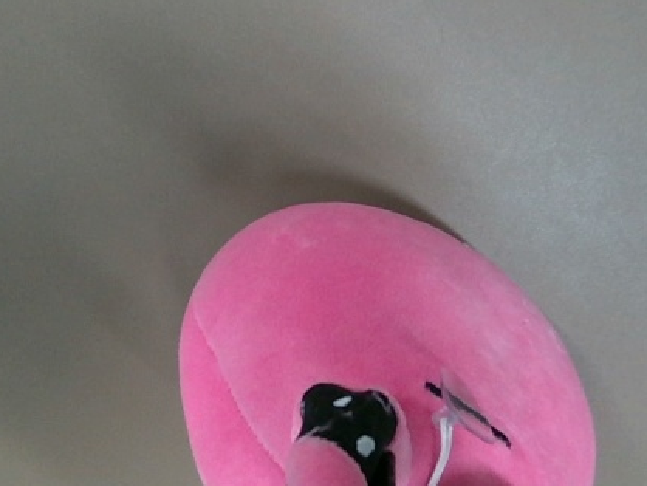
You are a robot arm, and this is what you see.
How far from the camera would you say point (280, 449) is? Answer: Point (280, 449) appears at a camera distance of 16.4 centimetres.
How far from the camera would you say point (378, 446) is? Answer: Point (378, 446) appears at a camera distance of 14.2 centimetres.
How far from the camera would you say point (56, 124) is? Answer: Point (56, 124) appears at a camera distance of 30.7 centimetres.
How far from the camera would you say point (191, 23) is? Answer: Point (191, 23) appears at a camera distance of 28.7 centimetres.
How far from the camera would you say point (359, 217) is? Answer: Point (359, 217) appears at a camera distance of 22.3 centimetres.
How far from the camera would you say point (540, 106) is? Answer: Point (540, 106) appears at a camera distance of 26.8 centimetres.
